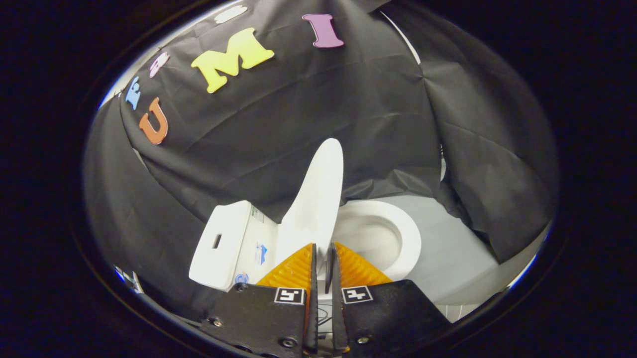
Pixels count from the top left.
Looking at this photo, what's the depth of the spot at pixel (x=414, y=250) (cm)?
That's 33.9 cm.

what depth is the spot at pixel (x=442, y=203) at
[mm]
I'd say 726 mm.

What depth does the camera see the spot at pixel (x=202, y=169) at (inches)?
About 34.0 in.

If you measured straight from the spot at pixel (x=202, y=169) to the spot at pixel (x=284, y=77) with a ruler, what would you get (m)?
Approximately 0.847 m.

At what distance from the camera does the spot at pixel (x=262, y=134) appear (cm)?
Somewhere near 77.1 cm.

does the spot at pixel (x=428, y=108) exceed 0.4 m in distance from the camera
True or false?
true

